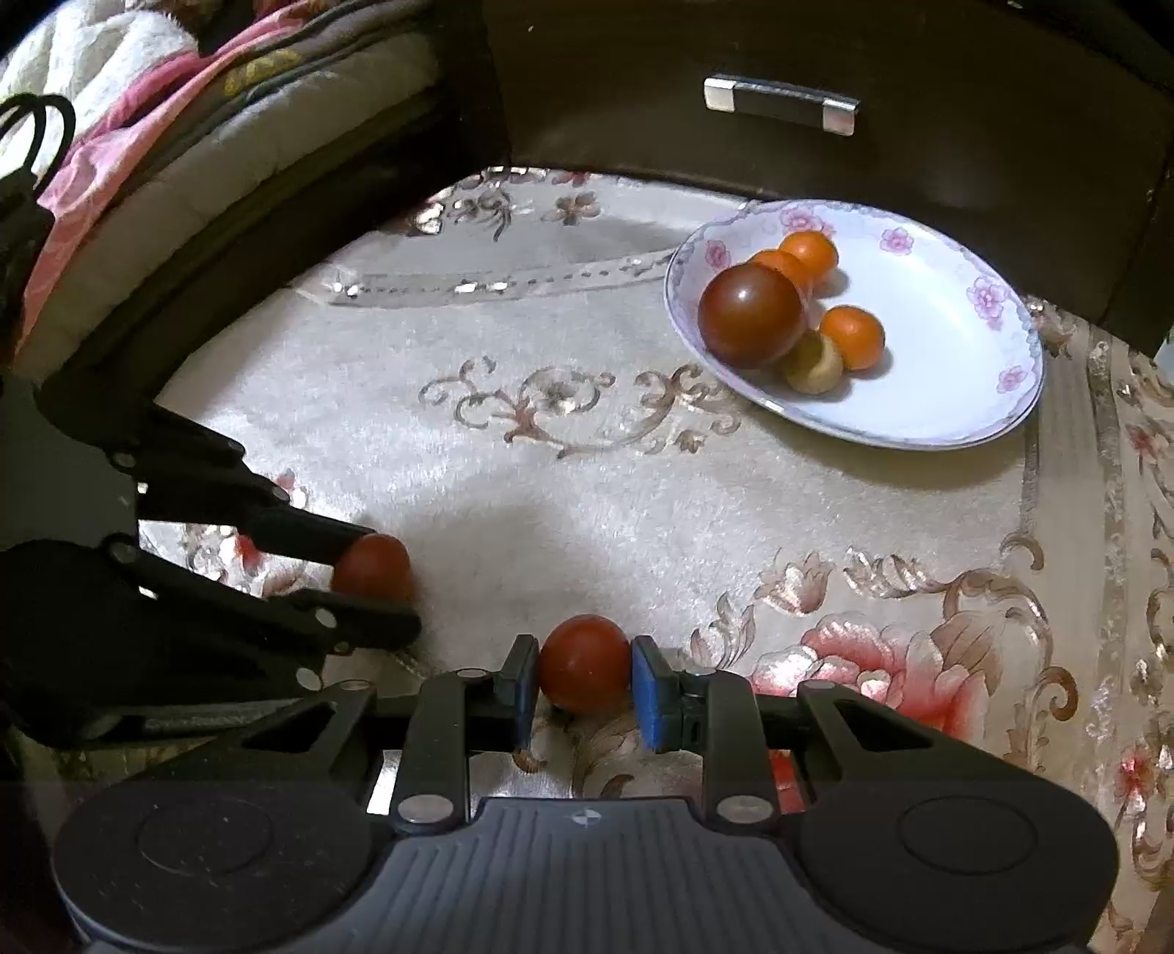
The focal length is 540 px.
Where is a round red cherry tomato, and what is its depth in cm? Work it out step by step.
Position in the image: (585, 660)
Edges: (584, 615), (584, 714)
Size in the image = 714 - 615 = 99 px
Physical size ≈ 2.6 cm
Depth = focal length · physical size / size in the image = 540 · 2.6 / 99 = 14.2 cm
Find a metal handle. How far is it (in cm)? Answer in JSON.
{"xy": [727, 94], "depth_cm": 23.2}
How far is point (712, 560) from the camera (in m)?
0.187
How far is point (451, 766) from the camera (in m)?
0.065
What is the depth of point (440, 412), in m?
0.244
